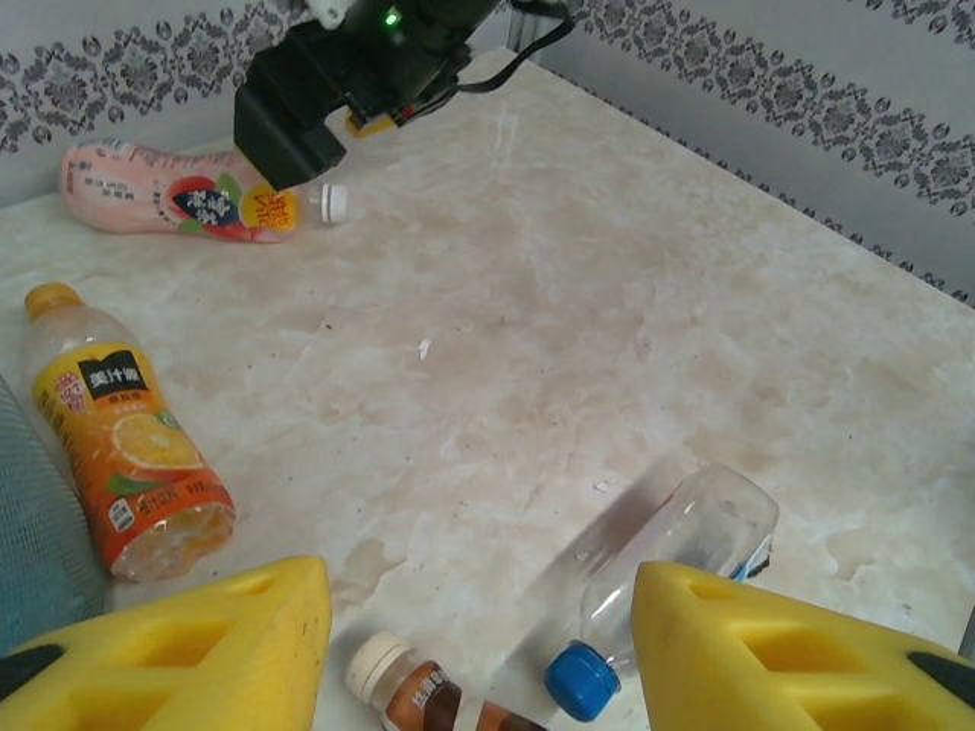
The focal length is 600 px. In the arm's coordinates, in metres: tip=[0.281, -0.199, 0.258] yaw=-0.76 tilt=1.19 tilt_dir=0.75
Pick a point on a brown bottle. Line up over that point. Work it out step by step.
Brown bottle: at (399, 683)
Spot straight below the gripper: below the image
Offset right in the image ≈ -0.006 m
Offset up in the image ≈ 0.037 m
Image right, in the arm's axes = (cos(yaw), sin(yaw)) = (cos(-0.76), sin(-0.76)) = (0.725, -0.689)
Image up, in the arm's axes = (-sin(yaw), cos(yaw)) = (0.689, 0.725)
Move = offset right × image right + offset up × image up = -0.006 × (0.725, -0.689) + 0.037 × (0.689, 0.725) = (0.021, 0.031) m
Goal = tip + move = (0.281, -0.199) + (0.021, 0.031) = (0.302, -0.168) m
Distance to move = √(0.021² + 0.031²) = 0.037 m
Lined up before the move (within 0.02 m)? 0.037 ≥ 0.02, so no
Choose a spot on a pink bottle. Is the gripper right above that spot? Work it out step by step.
Pink bottle: at (175, 191)
Spot straight below the gripper: below the image
Offset right in the image ≈ -0.205 m
Offset up in the image ≈ 0.357 m
Image right, in the arm's axes = (cos(yaw), sin(yaw)) = (cos(-0.76), sin(-0.76)) = (0.725, -0.689)
Image up, in the arm's axes = (-sin(yaw), cos(yaw)) = (0.689, 0.725)
Move = offset right × image right + offset up × image up = -0.205 × (0.725, -0.689) + 0.357 × (0.689, 0.725) = (0.097, 0.400) m
Goal = tip + move = (0.281, -0.199) + (0.097, 0.400) = (0.378, 0.201) m
Distance to move = √(0.097² + 0.400²) = 0.412 m
Lined up (within 0.02 m)? 0.412 ≥ 0.02, so no
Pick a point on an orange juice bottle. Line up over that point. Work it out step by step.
Orange juice bottle: at (130, 450)
Spot straight below the gripper: below the image
Offset right in the image ≈ -0.152 m
Offset up in the image ≈ 0.131 m
Image right, in the arm's axes = (cos(yaw), sin(yaw)) = (cos(-0.76), sin(-0.76)) = (0.725, -0.689)
Image up, in the arm's axes = (-sin(yaw), cos(yaw)) = (0.689, 0.725)
Move = offset right × image right + offset up × image up = -0.152 × (0.725, -0.689) + 0.131 × (0.689, 0.725) = (-0.020, 0.200) m
Goal = tip + move = (0.281, -0.199) + (-0.020, 0.200) = (0.261, 0.001) m
Distance to move = √((-0.020)² + 0.200²) = 0.201 m
Lined up before the move (within 0.02 m)? 0.201 ≥ 0.02, so no
